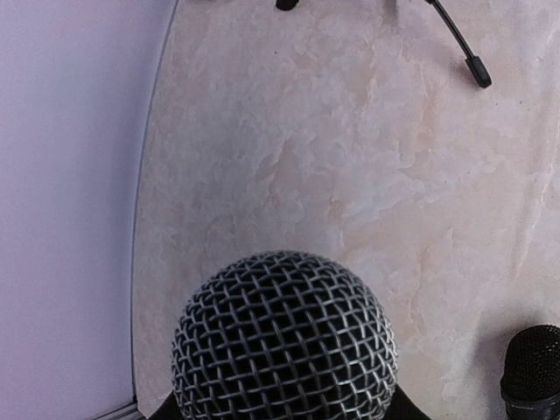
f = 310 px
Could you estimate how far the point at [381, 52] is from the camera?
Approx. 20.1cm.
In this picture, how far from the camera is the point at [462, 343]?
Approx. 17.2cm.
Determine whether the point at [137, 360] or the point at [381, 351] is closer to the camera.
The point at [381, 351].
